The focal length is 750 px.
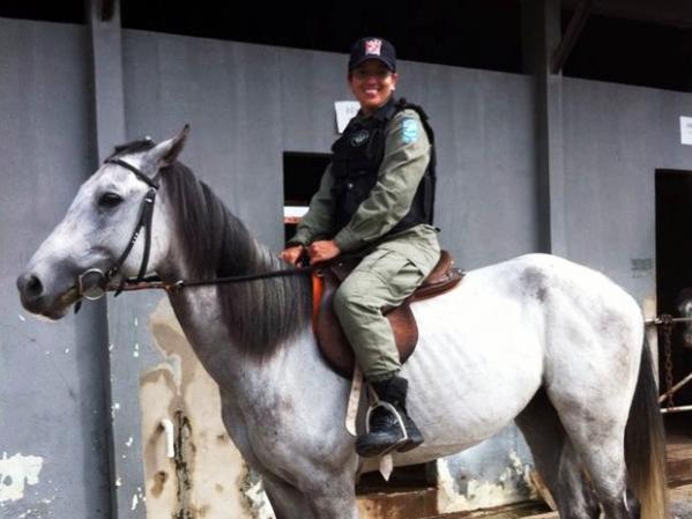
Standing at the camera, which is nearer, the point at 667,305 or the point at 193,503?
the point at 193,503

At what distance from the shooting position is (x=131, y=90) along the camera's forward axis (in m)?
4.27

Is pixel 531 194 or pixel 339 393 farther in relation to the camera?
pixel 531 194

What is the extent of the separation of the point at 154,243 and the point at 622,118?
434 centimetres

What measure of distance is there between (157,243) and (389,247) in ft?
3.01

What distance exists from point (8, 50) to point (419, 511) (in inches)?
149

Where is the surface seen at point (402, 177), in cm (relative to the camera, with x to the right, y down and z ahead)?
(22, -32, 290)

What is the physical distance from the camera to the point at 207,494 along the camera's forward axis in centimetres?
445

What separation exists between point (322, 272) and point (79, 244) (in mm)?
940

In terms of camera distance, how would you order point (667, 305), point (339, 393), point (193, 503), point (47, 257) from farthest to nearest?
1. point (667, 305)
2. point (193, 503)
3. point (339, 393)
4. point (47, 257)

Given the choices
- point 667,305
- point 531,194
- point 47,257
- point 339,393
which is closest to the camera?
point 47,257

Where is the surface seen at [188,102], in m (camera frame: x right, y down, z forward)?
(-0.92, -0.92, 4.40)

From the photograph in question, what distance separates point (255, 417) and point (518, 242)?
3141mm

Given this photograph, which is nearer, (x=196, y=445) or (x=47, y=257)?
(x=47, y=257)

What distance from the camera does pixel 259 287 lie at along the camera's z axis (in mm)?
2812

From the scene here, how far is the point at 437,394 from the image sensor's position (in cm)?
303

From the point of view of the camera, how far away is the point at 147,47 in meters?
4.30

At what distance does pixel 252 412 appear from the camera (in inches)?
110

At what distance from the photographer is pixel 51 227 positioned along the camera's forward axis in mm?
4073

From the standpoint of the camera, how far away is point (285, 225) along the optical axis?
4.91 m

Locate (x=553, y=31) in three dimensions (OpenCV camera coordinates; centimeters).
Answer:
(152, -166, 549)

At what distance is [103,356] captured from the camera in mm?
4194

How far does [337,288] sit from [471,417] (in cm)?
80
